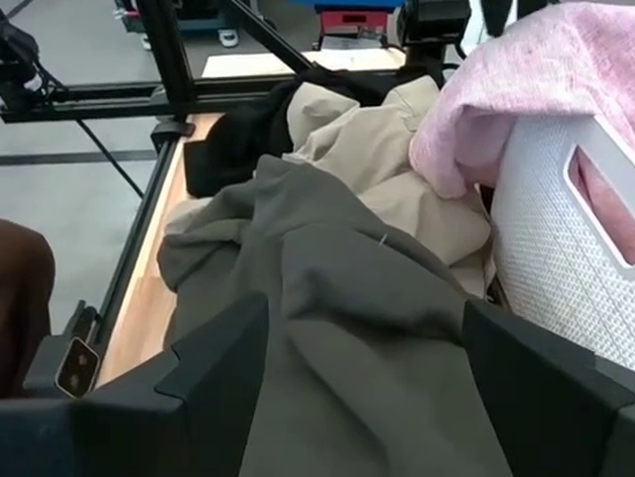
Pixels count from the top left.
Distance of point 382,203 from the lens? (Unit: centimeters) 36.9 cm
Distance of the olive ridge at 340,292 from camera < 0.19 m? no
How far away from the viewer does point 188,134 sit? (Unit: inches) 24.6 in
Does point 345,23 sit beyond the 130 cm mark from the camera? yes
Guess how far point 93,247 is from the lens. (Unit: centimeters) 148.8 cm
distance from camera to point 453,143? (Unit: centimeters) 34.2 cm
